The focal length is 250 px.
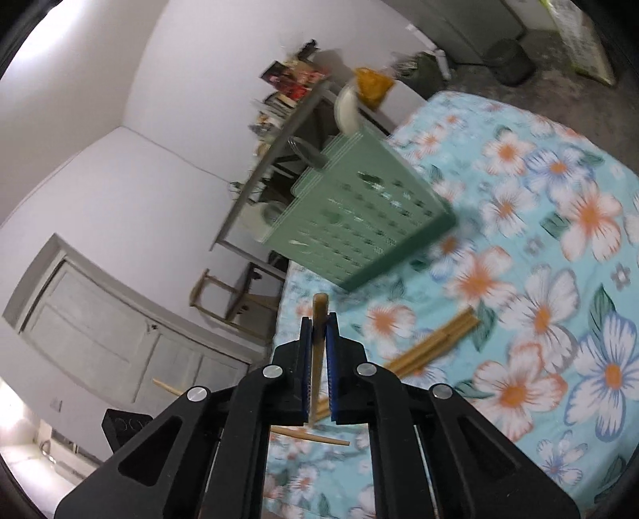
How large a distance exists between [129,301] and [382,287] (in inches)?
78.26

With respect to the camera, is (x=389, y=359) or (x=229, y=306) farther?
(x=229, y=306)

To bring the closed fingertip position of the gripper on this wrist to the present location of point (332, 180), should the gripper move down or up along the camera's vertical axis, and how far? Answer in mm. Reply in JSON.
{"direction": "up", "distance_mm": 111}

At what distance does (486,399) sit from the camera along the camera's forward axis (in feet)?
0.383

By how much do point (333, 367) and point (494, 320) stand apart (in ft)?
0.455

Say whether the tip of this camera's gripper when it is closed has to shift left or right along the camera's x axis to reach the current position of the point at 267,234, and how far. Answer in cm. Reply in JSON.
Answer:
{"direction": "left", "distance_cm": 5.5}

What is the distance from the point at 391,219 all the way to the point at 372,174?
0.055 metres

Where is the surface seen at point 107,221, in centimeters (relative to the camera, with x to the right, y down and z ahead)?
(-180.8, -37.0, 152.3)

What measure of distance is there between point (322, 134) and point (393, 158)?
1.876m

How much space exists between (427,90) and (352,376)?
2040 mm

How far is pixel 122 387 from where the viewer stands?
1.195 meters

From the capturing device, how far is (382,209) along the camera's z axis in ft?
0.739

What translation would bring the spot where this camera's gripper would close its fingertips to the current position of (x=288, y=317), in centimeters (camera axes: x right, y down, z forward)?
(-5.4, 6.4, 32.6)

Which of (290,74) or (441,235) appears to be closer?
(441,235)

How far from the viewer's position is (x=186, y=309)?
1.648 metres

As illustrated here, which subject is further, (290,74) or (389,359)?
(290,74)

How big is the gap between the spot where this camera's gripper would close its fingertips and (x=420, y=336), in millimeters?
116

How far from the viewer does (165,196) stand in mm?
2020

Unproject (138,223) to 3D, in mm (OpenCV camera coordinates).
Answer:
(-1554, -357, 1718)

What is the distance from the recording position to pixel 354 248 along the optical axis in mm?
270

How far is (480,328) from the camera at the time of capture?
0.150 m

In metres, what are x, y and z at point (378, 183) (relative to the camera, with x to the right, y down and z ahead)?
(0.054, -0.072, 0.204)

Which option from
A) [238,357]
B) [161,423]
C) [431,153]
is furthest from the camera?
[238,357]

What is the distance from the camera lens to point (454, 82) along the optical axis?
4.137 ft

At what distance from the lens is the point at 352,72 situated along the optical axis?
1.635 metres

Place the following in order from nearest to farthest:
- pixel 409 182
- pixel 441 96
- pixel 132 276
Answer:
pixel 409 182, pixel 441 96, pixel 132 276

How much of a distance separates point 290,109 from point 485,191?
4.502 feet
